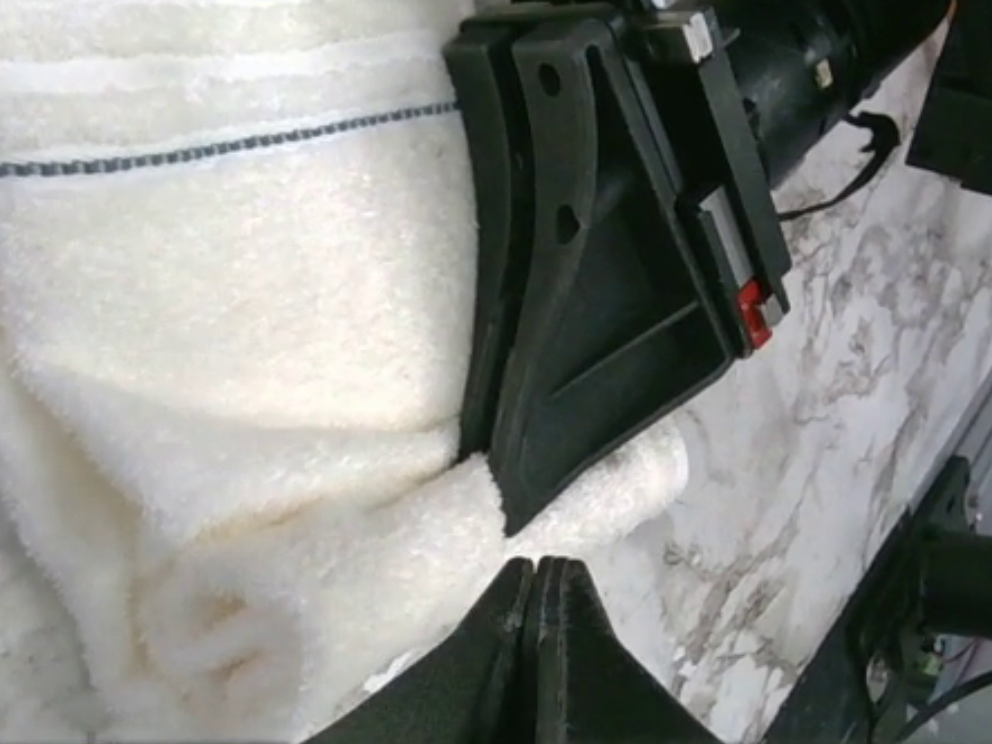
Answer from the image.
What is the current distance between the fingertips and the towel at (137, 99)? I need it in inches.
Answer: 5.0
